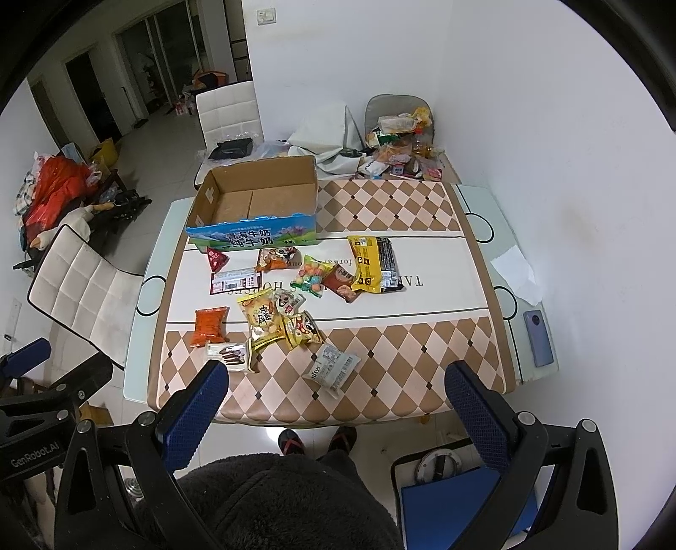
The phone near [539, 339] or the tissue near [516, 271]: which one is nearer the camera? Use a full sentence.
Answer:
Comparing the phone near [539, 339] and the tissue near [516, 271], the smaller distance from the camera belongs to the phone.
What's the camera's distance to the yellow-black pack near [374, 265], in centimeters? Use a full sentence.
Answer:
Seen from the camera, the yellow-black pack near [374, 265] lies at a depth of 57.7 cm.
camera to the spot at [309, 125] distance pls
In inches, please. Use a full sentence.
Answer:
The spot at [309, 125] lies at roughly 46.2 in from the camera.
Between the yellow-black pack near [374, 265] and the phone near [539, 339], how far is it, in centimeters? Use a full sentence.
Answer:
The actual distance between the phone near [539, 339] and the yellow-black pack near [374, 265] is close to 47.7 cm.
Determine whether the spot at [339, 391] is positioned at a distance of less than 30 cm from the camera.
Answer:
no
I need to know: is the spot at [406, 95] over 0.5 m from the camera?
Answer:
yes
